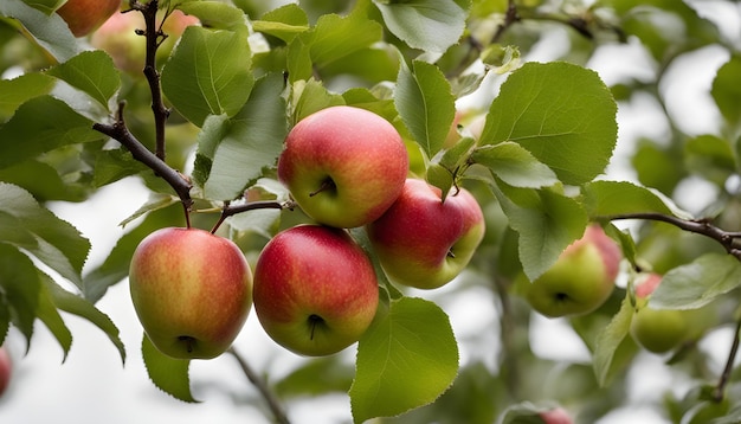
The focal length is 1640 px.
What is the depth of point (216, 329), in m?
0.942
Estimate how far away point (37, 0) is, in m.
0.954
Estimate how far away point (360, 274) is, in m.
0.950
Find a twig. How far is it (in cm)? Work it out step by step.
Location: (250, 207)
Opposite edges: (211, 229), (291, 200)
Size in the image = √((291 − 211)² + (229 − 200)²) = 85 px
Actual size ≈ 5.0 cm
Depth = focal length × actual size ÷ size in the image = 1640 × 5.0 ÷ 85 = 96.5 cm
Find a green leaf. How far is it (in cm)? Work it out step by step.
Location: (556, 119)
Opposite edges: (501, 90), (613, 147)
Size in the image = √((613 − 501)² + (147 − 90)²) = 126 px
Actual size ≈ 7.3 cm
Depth = focal length × actual size ÷ size in the image = 1640 × 7.3 ÷ 126 = 95.0 cm
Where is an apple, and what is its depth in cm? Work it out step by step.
Location: (189, 291)
Opposite edges: (167, 227), (214, 357)
Size in the image = √((214 − 167)² + (357 − 227)²) = 138 px
Actual size ≈ 7.9 cm
Depth = focal length × actual size ÷ size in the image = 1640 × 7.9 ÷ 138 = 93.9 cm
